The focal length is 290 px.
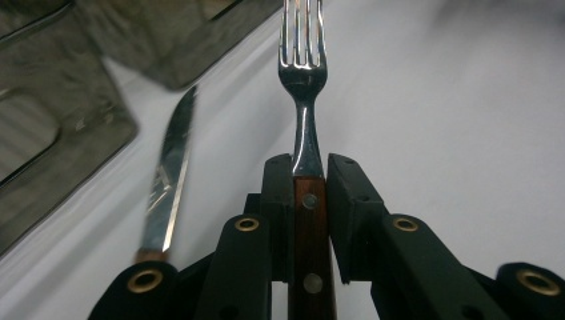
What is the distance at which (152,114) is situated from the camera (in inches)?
7.09

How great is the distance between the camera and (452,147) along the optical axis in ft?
0.58

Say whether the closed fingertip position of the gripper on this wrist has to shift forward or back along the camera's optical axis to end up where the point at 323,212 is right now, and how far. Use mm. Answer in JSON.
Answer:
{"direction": "back", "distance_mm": 24}

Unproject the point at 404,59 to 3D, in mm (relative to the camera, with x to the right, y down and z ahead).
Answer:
(93, -77, 219)

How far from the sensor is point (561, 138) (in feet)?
0.61

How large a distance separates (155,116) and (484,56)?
0.815 feet

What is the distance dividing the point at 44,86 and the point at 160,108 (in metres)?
0.07

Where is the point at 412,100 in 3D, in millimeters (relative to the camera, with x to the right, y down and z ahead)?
(89, -40, 197)

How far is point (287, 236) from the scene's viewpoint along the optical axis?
77mm

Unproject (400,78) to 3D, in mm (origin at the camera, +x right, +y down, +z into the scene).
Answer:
(85, -59, 209)

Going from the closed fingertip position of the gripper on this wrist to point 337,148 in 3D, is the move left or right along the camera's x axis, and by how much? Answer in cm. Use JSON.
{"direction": "right", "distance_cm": 2.4}

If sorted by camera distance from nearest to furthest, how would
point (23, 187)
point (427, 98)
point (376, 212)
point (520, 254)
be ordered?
1. point (376, 212)
2. point (23, 187)
3. point (520, 254)
4. point (427, 98)

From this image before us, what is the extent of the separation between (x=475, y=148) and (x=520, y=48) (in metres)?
0.12

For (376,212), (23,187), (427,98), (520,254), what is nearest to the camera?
(376,212)

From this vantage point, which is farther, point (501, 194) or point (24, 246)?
point (501, 194)

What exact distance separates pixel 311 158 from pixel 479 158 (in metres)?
0.13

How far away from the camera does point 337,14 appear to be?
24.7 cm

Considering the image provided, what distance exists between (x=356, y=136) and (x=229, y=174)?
8.0 cm

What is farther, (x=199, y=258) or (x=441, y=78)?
(x=441, y=78)

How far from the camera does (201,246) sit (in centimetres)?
13.9

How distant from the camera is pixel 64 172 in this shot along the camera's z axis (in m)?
0.14

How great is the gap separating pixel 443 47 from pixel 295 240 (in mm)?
222

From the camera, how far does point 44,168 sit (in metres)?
0.13

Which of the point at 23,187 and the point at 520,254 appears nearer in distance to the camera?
the point at 23,187

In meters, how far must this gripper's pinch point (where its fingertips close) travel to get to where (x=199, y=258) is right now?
0.07

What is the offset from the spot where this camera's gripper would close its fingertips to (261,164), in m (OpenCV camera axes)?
(-0.021, -0.005, 0.051)

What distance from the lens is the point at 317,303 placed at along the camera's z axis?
0.251 feet
